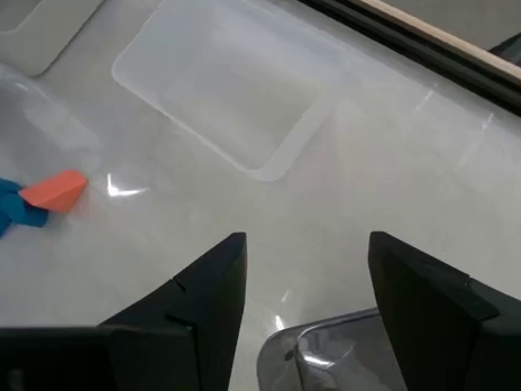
### Please check if the orange block at (53,196)'s width goes beyond 60 millimetres.
No

### Report the point-to-point distance between the blue block at (23,214) and the orange block at (53,196).
38 millimetres

